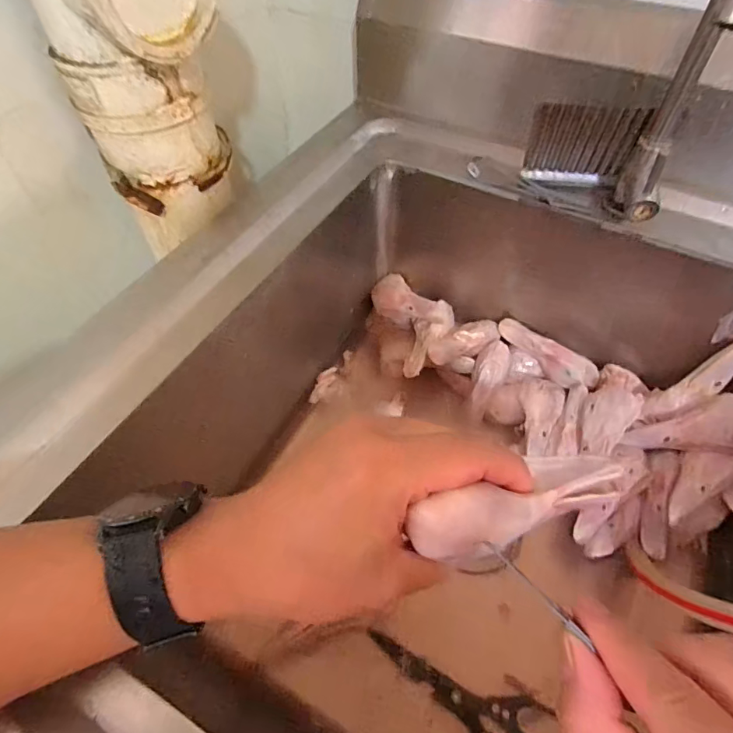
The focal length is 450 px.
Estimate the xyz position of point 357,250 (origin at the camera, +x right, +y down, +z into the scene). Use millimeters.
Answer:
(-11, -142, 553)

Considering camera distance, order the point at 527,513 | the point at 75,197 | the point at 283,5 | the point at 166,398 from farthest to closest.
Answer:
the point at 283,5 > the point at 75,197 > the point at 166,398 > the point at 527,513

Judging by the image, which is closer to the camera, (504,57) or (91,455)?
(91,455)

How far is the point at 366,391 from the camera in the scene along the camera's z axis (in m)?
0.63

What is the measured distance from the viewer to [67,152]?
45.9 cm

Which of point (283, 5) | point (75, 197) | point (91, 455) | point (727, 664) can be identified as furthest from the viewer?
point (283, 5)

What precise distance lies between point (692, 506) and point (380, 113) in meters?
0.57

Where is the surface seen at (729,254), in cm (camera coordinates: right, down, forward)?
(36.9, -11.4, 45.6)

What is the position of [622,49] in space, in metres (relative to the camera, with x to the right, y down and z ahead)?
(0.249, -0.308, 0.435)

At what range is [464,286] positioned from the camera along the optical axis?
2.164 ft

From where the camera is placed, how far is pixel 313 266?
0.47m

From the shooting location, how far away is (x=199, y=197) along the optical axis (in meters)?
0.45

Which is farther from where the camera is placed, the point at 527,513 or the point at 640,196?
the point at 640,196

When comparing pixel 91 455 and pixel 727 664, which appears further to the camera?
pixel 91 455

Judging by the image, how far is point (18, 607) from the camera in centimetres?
18.6

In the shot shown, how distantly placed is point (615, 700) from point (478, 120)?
57.0cm

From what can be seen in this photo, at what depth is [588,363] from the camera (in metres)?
0.55

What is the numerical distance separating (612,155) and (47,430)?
0.54 m

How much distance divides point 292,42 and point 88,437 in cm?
60.8

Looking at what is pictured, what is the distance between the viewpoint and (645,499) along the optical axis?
48.4cm

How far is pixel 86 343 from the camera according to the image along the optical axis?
0.34m

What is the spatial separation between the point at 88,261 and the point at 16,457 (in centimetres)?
30.5

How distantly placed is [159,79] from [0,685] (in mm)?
402
